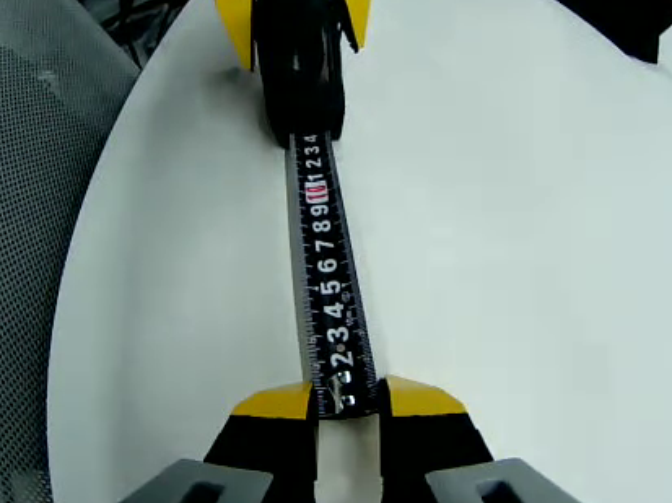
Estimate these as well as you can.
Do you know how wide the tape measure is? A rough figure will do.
Around 25 millimetres.
